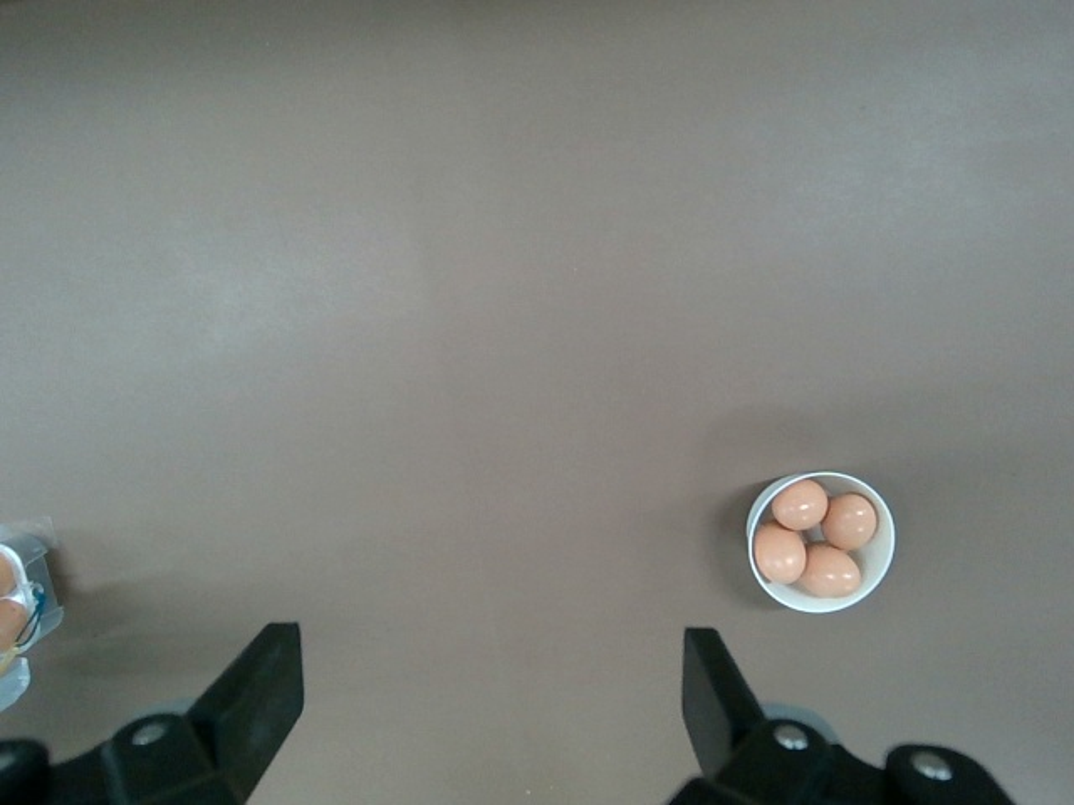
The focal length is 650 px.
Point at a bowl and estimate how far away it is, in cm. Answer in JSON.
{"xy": [875, 554], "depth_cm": 52.9}
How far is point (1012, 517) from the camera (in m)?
0.56
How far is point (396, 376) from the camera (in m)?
0.56
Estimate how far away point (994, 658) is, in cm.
57.7
